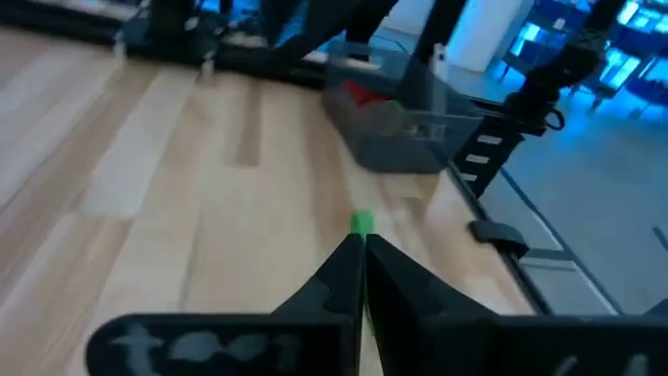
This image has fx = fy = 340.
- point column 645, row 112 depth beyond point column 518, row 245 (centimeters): 379
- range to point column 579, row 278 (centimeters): 170
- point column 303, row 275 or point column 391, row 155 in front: point column 303, row 275
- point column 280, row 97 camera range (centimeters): 46
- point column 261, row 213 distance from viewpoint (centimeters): 28
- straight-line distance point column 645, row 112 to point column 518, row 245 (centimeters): 535
